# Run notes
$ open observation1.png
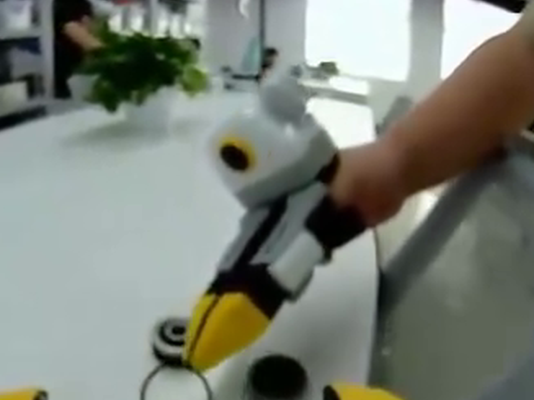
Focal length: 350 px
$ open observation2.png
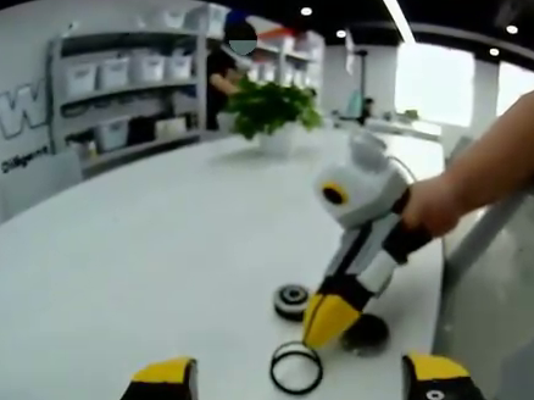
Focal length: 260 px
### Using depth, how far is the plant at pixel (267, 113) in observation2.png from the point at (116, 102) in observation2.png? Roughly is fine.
84 in

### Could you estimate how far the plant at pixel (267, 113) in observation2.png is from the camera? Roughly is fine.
35 in

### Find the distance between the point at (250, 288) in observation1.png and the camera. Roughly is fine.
7 in

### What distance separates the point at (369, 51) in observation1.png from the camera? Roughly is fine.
181 in

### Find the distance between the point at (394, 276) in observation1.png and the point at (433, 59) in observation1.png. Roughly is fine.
203 in

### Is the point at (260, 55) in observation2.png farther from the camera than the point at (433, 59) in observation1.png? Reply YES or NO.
NO

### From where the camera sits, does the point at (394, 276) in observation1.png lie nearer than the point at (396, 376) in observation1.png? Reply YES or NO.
NO

